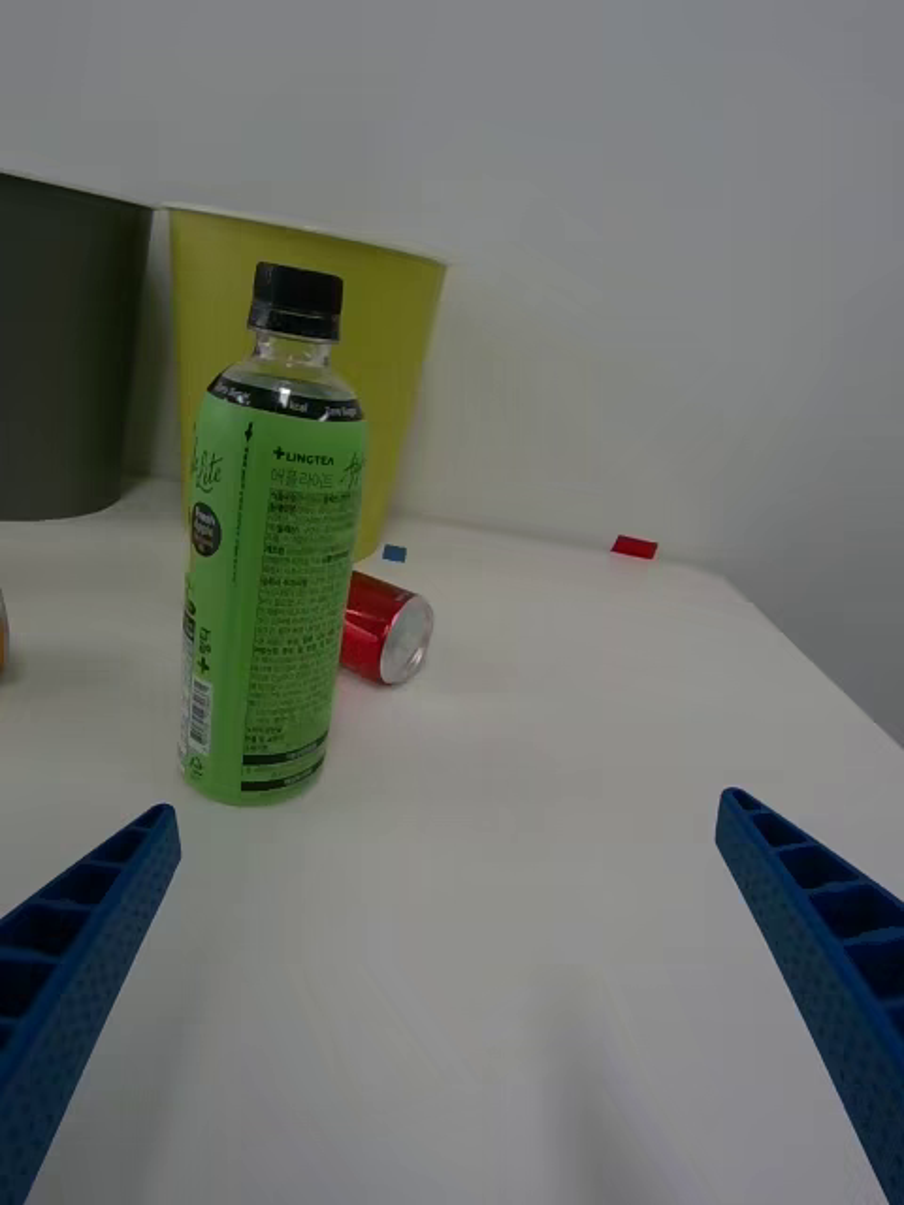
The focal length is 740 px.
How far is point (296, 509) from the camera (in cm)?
25.3
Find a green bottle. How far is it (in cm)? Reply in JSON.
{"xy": [274, 567], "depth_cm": 26.0}
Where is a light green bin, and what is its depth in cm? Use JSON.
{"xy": [388, 356], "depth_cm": 51.1}
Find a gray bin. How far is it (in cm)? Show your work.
Position in the image: (64, 349)
Opposite edges: (76, 191), (76, 514)
Size in the image = 514 - 191 = 323 px
True size ≈ 22.5 cm
Distance from the camera = focal length * true size / size in the image = 740 * 22.5 / 323 = 51.5 cm
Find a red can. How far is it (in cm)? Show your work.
Position in the image: (388, 626)
Opposite edges: (372, 681), (396, 586)
Size in the image = sqrt((396 - 372)^2 + (681 - 586)^2) = 98 px
True size ≈ 5.4 cm
Distance from the camera = focal length * true size / size in the image = 740 * 5.4 / 98 = 40.8 cm
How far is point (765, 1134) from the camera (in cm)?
21.8
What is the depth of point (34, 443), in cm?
51.5
